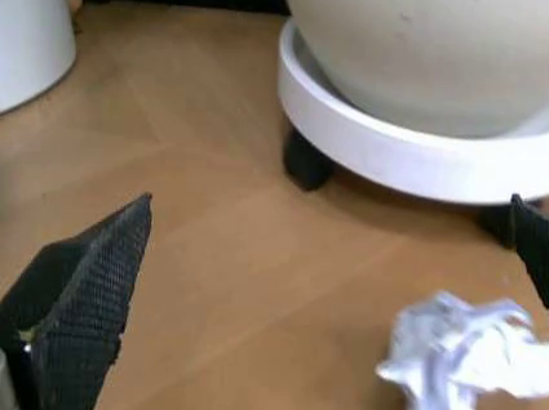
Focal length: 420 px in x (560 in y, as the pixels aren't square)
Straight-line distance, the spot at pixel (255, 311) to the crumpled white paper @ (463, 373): 7 inches.
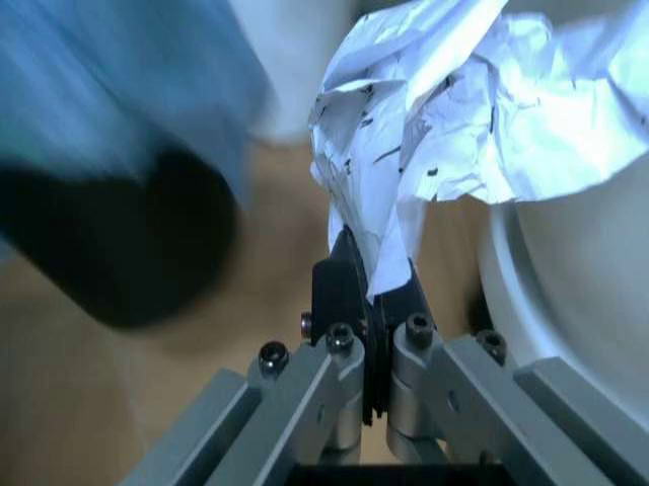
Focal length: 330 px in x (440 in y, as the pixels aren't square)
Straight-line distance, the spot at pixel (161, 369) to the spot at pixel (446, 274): 11 inches.
